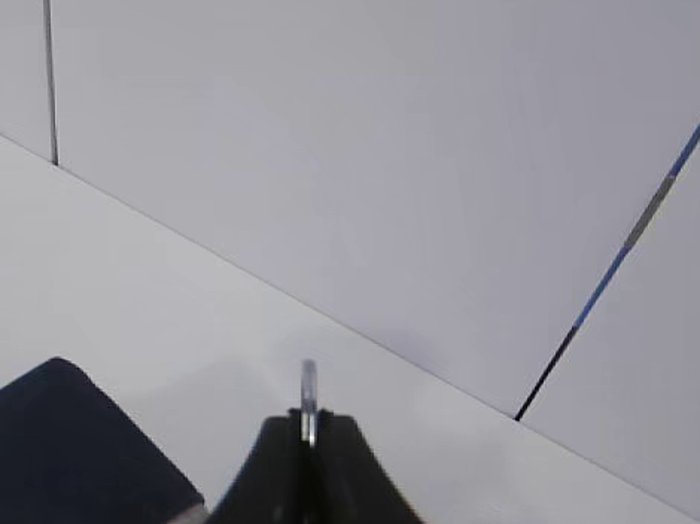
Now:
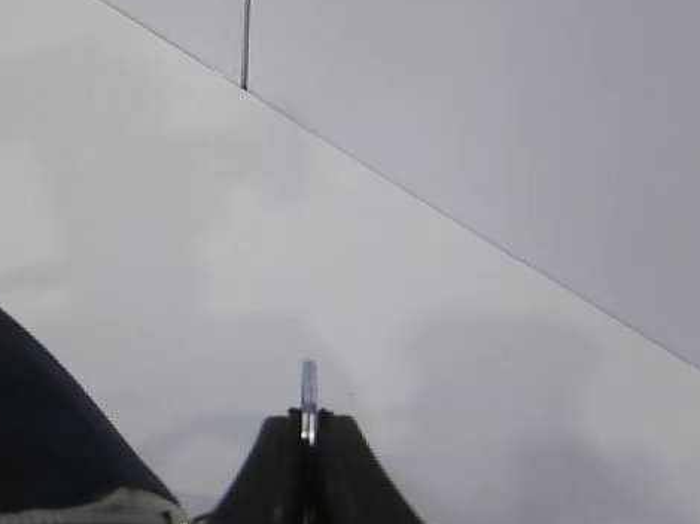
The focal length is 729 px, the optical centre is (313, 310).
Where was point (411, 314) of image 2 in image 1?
[217, 365]
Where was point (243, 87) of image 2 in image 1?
[54, 162]
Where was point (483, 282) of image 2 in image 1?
[278, 329]
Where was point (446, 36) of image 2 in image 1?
[224, 124]
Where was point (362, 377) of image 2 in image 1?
[175, 427]
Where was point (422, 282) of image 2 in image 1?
[225, 334]
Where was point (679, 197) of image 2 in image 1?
[418, 253]
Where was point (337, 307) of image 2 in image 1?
[149, 365]
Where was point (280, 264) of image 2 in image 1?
[94, 330]
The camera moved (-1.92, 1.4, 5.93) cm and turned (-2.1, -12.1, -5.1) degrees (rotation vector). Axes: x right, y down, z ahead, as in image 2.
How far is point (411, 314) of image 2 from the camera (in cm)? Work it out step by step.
Match in image 1: (217, 365)
Lens distortion: small
With the camera's turn undone = (217, 365) rotated by (2.1, 12.1, 5.1) degrees = (368, 336)
Disparity in x = 368 - 411 = -43 px
Pixels from centre = 368 - 313 = 55 px
Depth = (focal length * move right - pixels from centre * move ahead) / disparity = (729 * (-1.92) - 55 * 5.93) / (-43) = (-1399.68 - 326.15) / (-43) = -1725.83 / (-43) = 40.1 cm
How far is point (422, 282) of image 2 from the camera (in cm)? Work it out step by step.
Match in image 1: (225, 334)
Lens distortion: small
With the camera's turn undone = (225, 334) rotated by (2.1, 12.1, 5.1) degrees = (379, 306)
Disparity in x = 379 - 422 = -43 px
Pixels from centre = 379 - 313 = 66 px
Depth = (focal length * move right - pixels from centre * move ahead) / disparity = (729 * (-1.92) - 66 * 5.93) / (-43) = (-1399.68 - 391.38) / (-43) = -1791.06 / (-43) = 41.7 cm
